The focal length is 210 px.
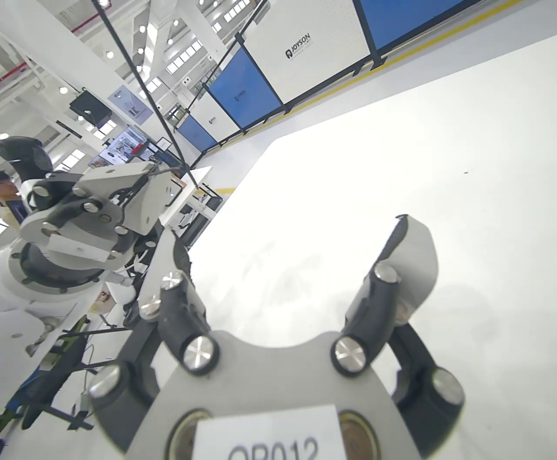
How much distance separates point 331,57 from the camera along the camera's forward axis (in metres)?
2.090

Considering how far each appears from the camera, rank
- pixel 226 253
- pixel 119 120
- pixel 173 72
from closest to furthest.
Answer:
pixel 226 253 < pixel 119 120 < pixel 173 72

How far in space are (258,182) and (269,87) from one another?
9.191ft

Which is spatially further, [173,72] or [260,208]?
[173,72]

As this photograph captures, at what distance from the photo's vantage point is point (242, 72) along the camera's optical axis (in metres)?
2.763

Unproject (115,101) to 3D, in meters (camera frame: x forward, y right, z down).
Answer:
(3.527, -3.039, -2.135)

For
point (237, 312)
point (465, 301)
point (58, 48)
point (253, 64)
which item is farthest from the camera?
point (58, 48)

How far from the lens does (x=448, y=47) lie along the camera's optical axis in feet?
4.540

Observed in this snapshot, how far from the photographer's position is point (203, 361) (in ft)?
0.178

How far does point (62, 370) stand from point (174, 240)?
2.453m

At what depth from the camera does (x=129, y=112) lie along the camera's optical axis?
3.686m

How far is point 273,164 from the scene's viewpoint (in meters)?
0.568

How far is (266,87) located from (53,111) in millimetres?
4530

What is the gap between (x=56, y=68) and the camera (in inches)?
117.51

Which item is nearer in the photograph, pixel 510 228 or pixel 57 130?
pixel 510 228

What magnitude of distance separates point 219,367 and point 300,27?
2.804 metres

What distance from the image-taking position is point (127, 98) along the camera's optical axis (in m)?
3.599

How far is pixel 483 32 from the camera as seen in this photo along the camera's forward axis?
1255 mm

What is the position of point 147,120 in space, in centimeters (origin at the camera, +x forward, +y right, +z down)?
(385.7, -266.1, -196.8)

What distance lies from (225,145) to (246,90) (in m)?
1.515

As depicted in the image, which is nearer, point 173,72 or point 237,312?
point 237,312

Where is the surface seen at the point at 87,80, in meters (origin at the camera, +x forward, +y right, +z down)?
(3.246, -3.279, -2.328)

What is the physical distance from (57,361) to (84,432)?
0.745m
